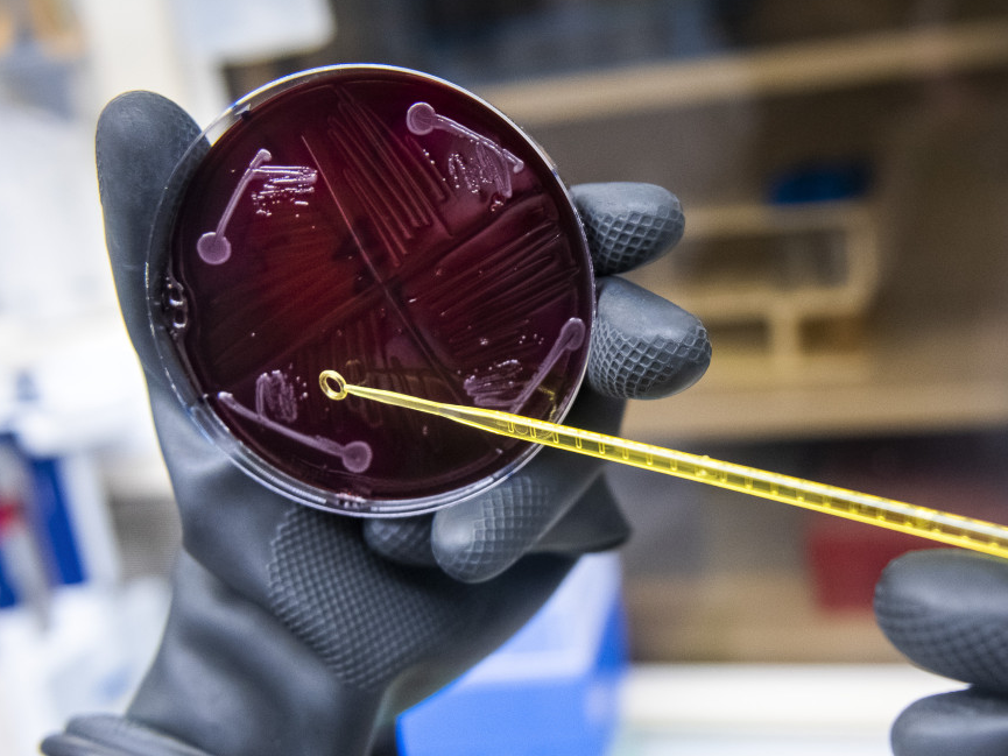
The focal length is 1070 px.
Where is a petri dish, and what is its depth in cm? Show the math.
Position in the image: (369, 284)
Endpoints: (239, 101), (501, 477)
Size in the image = sqrt((501 - 239)^2 + (477 - 101)^2) = 458 px
Actual size: about 8.9 cm
Depth = focal length * actual size / size in the image = 1070 * 8.9 / 458 = 20.8 cm
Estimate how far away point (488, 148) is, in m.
0.20
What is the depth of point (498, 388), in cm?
20.8
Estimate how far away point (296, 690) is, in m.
0.23
